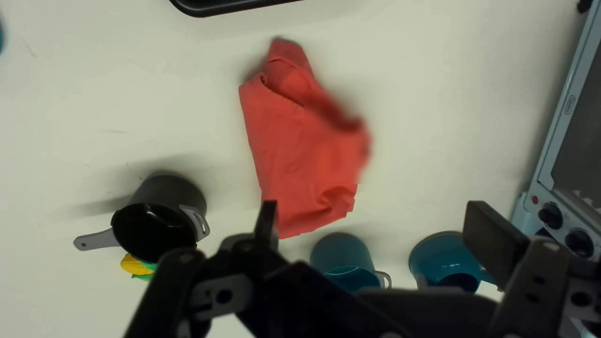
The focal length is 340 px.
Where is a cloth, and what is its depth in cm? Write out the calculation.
Position in the image: (300, 155)
Edges: (287, 40), (328, 224)
Size in pixels = √((328 − 287)² + (224 − 40)²) = 189 px
Real size ≈ 24.4 cm
Depth = focal length × real size ÷ size in pixels = 340 × 24.4 ÷ 189 = 43.9 cm
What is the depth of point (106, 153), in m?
0.501
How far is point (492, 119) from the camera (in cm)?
50.2
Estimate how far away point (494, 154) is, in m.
0.534
